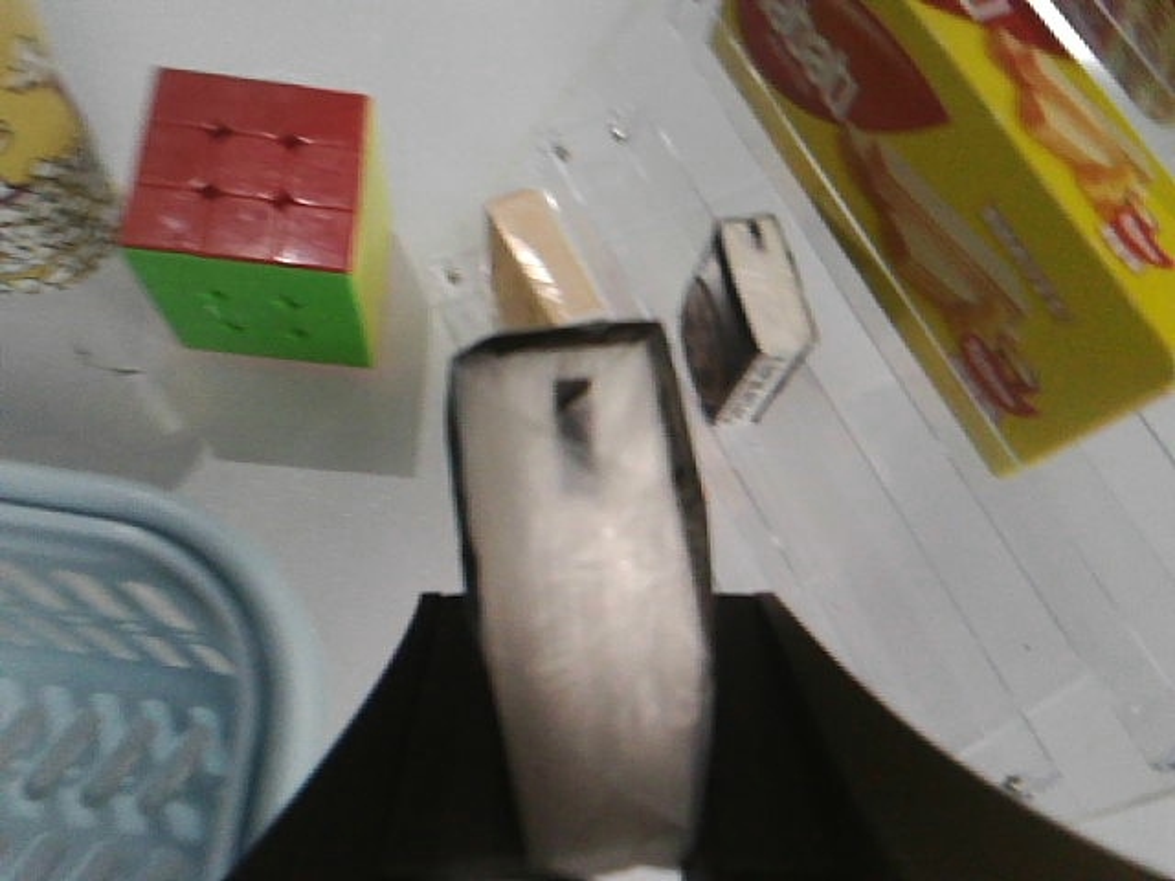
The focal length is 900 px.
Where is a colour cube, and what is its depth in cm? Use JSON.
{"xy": [254, 221], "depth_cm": 36.4}
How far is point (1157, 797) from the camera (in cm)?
43.4
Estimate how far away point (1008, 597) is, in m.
0.46
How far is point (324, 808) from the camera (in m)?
0.08
